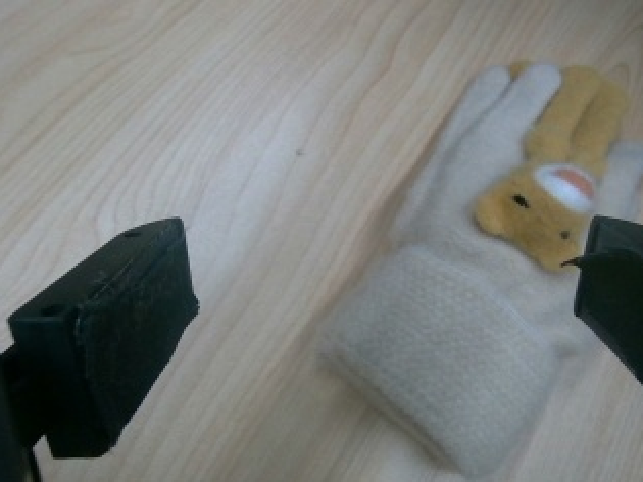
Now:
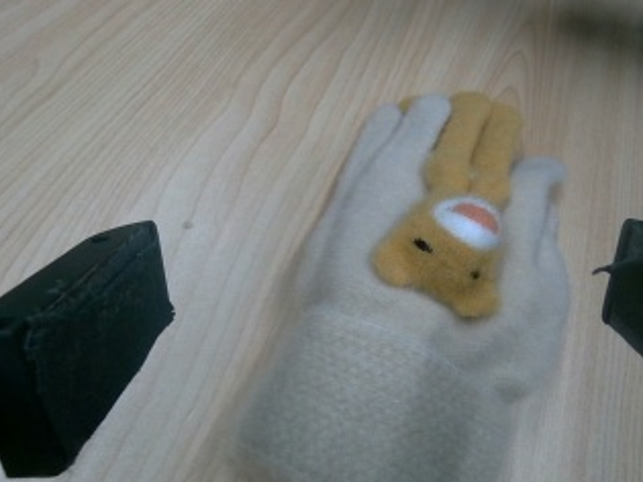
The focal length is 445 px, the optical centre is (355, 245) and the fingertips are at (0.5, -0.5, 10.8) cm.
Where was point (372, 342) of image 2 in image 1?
[457, 285]
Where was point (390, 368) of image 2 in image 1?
[469, 309]
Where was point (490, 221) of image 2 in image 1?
[588, 188]
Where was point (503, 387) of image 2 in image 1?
[558, 343]
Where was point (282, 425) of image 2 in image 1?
[374, 336]
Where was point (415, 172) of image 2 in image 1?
[516, 141]
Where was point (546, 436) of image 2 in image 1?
[579, 393]
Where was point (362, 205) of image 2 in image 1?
[464, 163]
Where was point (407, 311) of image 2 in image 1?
[492, 262]
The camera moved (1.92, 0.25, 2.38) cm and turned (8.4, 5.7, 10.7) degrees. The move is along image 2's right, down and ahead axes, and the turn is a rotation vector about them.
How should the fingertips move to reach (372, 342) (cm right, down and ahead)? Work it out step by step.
In image 1: (457, 285)
Lens distortion: small
Without the rotation = (457, 285) rotated by (-8.4, -5.7, -10.7) degrees = (425, 335)
Shift in x = 425 - 372 = 53 px
Pixels from centre = 425 - 355 = 70 px
Depth = (focal length * move right - pixels from centre * move ahead) / shift = (445 * 1.92 - 70 * 2.38) / 53 = (854.4 - 166.6) / 53 = 687.8 / 53 = 13.0 cm
Right of the camera = (x - centre x) * depth / focal length = (372 - 355) * 13.0 / 445 = 0.5 cm
Down from the camera = (y - centre y) * depth / focal length = (342 - 245) * 13.0 / 445 = 2.8 cm
From the fingertips = (right, down, depth) - fingertips = (0.5, 2.8, 13.0) - (0.5, -0.5, 10.8) = (0.0, 3.3, 2.2) cm
Would the fingertips close on that exact spot? no
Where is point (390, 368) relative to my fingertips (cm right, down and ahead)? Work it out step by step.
In image 1: (469, 309)
Lens distortion: small
Without the rotation = (469, 309) rotated by (-8.4, -5.7, -10.7) degrees = (442, 356)
Shift in x = 442 - 390 = 52 px
Pixels from centre = 442 - 355 = 87 px
Depth = (focal length * move right - pixels from centre * move ahead) / shift = (445 * 1.92 - 87 * 2.38) / 52 = (854.4 - 207.06) / 52 = 647.34 / 52 = 12.4 cm
Right of the camera = (x - centre x) * depth / focal length = (390 - 355) * 12.4 / 445 = 1.0 cm
Down from the camera = (y - centre y) * depth / focal length = (368 - 245) * 12.4 / 445 = 3.4 cm
From the fingertips = (right, down, depth) - fingertips = (1.0, 3.4, 12.4) - (0.5, -0.5, 10.8) = (0.5, 3.9, 1.6) cm
Would the fingertips close on that exact spot? no
